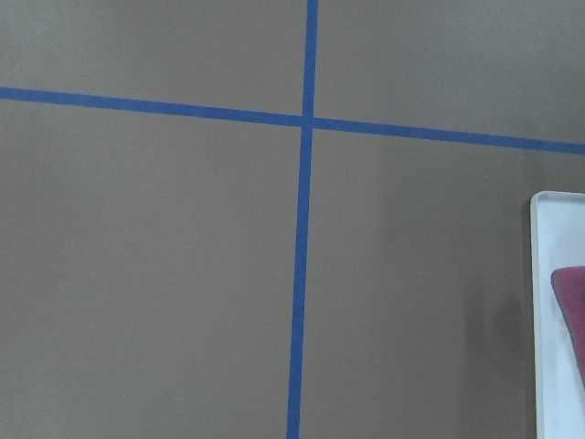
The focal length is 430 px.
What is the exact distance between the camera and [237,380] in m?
0.34

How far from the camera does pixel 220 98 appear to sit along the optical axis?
0.36m

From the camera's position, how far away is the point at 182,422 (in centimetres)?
32.8

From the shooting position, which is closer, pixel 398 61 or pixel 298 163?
pixel 298 163

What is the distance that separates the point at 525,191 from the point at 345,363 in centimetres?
22.8

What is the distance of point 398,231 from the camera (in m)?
0.37

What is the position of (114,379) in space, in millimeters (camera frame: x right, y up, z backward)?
(-137, -121, -326)

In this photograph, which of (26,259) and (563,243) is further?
(563,243)

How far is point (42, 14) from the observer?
13.93 inches

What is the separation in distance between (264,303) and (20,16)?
31.3 centimetres

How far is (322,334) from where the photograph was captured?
1.154ft

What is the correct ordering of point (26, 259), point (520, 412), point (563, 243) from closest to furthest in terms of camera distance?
point (26, 259)
point (520, 412)
point (563, 243)

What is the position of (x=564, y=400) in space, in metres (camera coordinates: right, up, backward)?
(0.238, -0.156, -0.371)

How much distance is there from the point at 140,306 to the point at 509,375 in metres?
0.32

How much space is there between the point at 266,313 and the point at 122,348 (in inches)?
4.52

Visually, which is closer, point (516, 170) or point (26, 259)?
point (26, 259)

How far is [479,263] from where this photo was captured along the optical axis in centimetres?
37.8

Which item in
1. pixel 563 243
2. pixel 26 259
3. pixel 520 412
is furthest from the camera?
pixel 563 243

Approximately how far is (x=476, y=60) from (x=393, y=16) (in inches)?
3.52

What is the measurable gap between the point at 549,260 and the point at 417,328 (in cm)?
14.1

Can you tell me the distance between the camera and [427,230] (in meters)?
0.38

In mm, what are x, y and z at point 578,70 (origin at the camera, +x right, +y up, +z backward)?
(281, 149, -416)

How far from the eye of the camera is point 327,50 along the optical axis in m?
0.38
